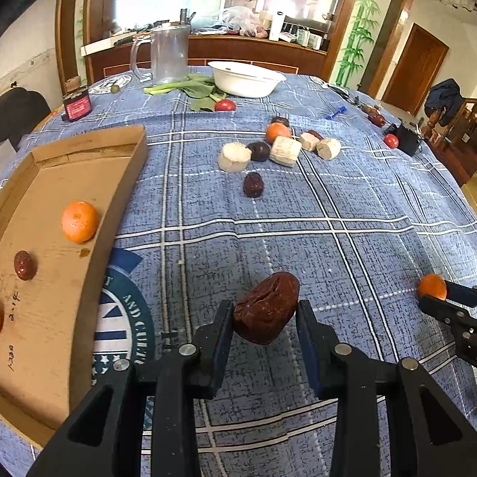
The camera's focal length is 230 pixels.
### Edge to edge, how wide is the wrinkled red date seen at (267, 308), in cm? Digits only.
2.5

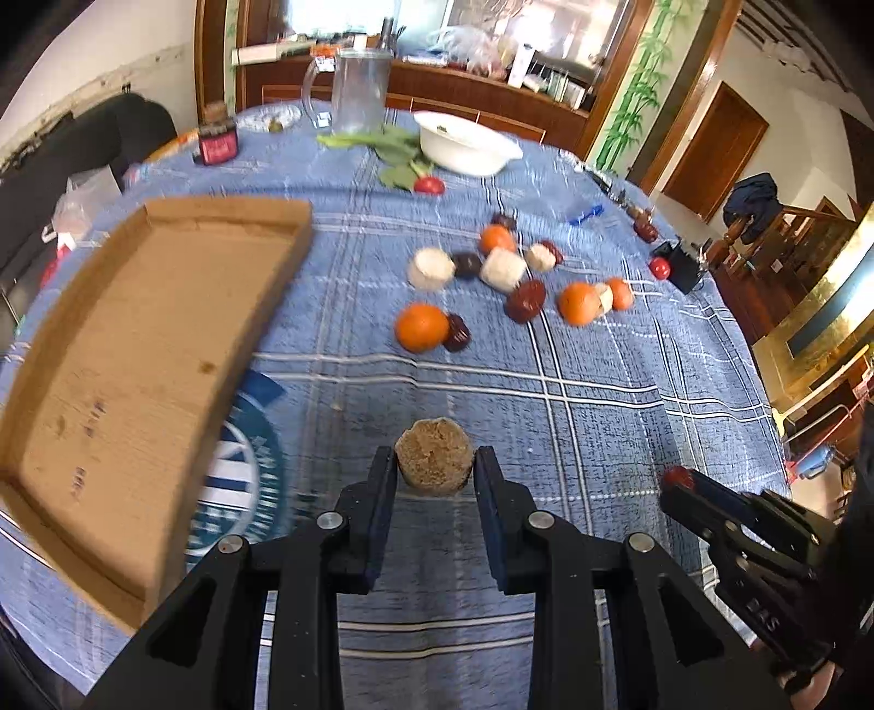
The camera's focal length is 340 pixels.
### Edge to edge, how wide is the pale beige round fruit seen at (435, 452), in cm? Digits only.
2.6

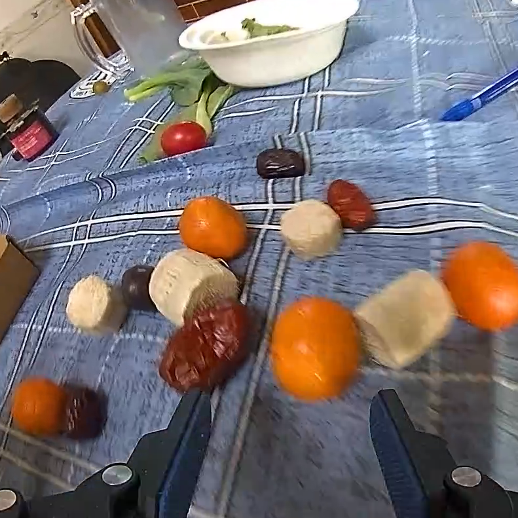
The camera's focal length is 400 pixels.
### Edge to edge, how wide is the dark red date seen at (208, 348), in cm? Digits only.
2.8

